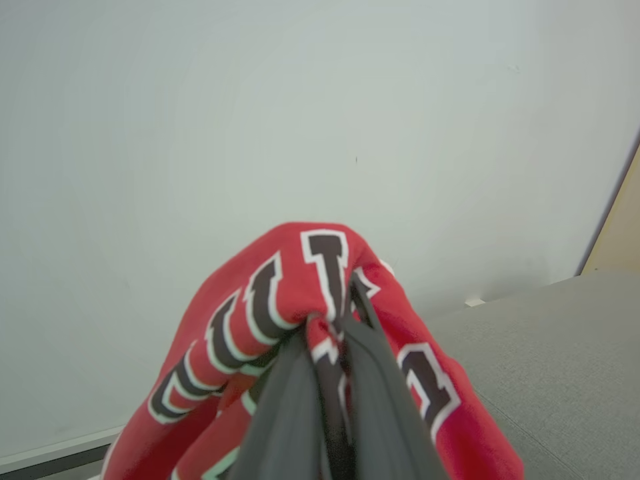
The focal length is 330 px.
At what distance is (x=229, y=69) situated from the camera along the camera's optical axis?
0.493 meters

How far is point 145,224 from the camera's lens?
507 millimetres

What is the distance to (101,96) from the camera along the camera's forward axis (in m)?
0.427

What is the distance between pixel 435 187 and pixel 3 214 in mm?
807

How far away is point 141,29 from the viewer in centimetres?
42.4

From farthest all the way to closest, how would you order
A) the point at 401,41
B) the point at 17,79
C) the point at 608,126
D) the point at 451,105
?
the point at 608,126, the point at 451,105, the point at 401,41, the point at 17,79

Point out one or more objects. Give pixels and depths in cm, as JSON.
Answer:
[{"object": "lettered cloth", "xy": [271, 314], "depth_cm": 7.7}]

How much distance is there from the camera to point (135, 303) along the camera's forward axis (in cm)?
53.7

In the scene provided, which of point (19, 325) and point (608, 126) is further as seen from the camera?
point (608, 126)

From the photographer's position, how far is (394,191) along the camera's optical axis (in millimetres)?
742

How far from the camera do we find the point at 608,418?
0.404 metres

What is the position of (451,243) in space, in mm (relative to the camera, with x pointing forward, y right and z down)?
(921, 375, 11)

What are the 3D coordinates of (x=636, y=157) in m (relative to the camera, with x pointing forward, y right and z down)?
(1.262, 1.292, -0.342)

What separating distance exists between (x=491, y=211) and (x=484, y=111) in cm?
30.9

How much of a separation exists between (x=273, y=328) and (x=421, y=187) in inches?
29.90

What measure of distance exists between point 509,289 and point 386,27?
1032 millimetres

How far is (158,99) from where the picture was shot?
461 mm

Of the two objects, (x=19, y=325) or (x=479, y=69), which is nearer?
(x=19, y=325)
